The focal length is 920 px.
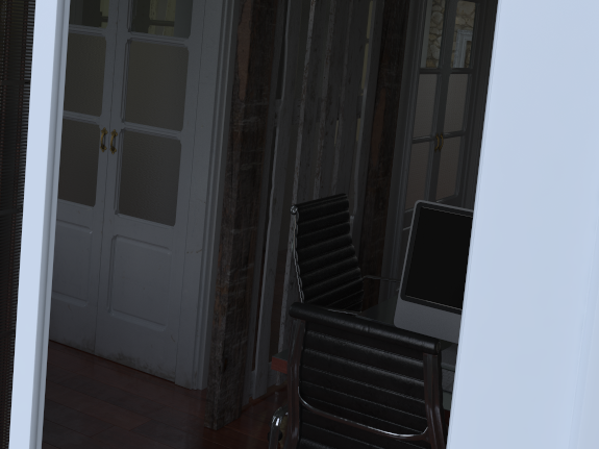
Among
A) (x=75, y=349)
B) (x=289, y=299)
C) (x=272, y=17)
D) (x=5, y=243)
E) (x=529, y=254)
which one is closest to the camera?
(x=529, y=254)

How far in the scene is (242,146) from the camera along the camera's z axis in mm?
3776

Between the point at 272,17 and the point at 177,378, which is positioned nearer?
the point at 272,17

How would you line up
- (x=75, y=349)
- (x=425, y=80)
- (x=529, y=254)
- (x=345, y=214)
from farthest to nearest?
(x=425, y=80), (x=75, y=349), (x=345, y=214), (x=529, y=254)

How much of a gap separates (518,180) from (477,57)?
228 inches

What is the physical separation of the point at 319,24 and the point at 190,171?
900 mm

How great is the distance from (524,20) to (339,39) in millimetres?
4088

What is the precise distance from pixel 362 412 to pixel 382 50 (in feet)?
8.82

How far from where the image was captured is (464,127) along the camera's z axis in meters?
6.01

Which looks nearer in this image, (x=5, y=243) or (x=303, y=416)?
(x=303, y=416)

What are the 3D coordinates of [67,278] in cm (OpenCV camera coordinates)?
(-117, 27, 480)

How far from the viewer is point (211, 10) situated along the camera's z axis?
4.07 m

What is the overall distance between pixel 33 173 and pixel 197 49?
371 centimetres

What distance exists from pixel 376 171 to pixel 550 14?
4.56 metres

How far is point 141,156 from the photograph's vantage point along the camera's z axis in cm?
444

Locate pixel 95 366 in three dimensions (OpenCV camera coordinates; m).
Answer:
(-0.98, 0.67, 4.62)

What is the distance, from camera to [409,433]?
8.01 ft

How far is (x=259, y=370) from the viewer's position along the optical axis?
4337 mm

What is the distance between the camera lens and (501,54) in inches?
14.2

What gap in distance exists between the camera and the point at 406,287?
300cm

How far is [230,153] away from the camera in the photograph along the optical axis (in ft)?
12.5

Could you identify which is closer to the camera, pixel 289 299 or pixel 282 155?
pixel 282 155

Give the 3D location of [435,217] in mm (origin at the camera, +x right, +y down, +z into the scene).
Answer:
(439, -23, 2958)
